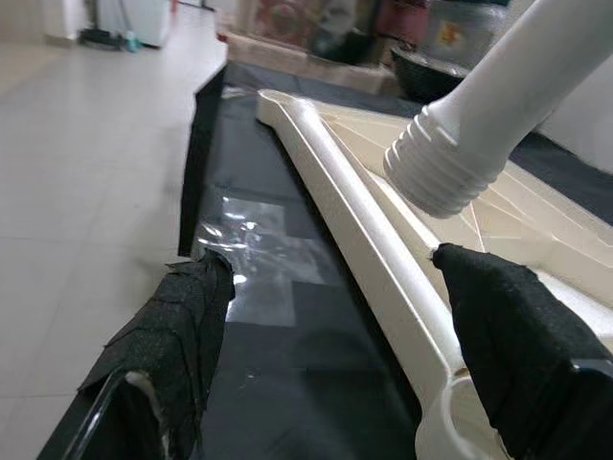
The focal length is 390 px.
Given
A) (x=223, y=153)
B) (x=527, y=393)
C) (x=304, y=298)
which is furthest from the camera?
(x=223, y=153)

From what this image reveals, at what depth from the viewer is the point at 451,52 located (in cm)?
93.5

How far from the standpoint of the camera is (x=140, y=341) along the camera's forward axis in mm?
63

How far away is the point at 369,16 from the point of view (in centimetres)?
110.1

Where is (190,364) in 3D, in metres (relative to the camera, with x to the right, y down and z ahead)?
(-0.021, 0.024, 0.070)

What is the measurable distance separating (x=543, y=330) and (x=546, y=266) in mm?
323

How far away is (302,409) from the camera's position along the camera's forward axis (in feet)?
0.58

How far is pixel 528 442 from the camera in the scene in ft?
0.21

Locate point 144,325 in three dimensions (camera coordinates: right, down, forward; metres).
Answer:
(-0.028, 0.016, 0.066)

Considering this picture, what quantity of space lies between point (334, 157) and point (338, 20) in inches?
34.78

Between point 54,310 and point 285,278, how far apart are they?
0.96 meters

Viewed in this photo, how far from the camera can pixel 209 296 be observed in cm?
8.2

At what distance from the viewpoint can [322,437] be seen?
169mm

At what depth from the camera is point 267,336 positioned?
20.9 centimetres

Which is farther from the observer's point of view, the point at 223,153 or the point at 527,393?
the point at 223,153

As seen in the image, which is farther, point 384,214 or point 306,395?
point 384,214

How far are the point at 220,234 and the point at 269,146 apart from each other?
7.36 inches

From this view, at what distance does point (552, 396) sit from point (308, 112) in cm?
40.9

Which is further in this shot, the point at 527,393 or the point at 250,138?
the point at 250,138

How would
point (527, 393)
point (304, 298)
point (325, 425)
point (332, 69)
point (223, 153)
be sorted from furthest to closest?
point (332, 69), point (223, 153), point (304, 298), point (325, 425), point (527, 393)

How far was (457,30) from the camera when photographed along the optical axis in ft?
3.02

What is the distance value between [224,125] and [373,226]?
0.27 m

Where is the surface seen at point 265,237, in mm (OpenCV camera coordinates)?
(-31, 5, 287)
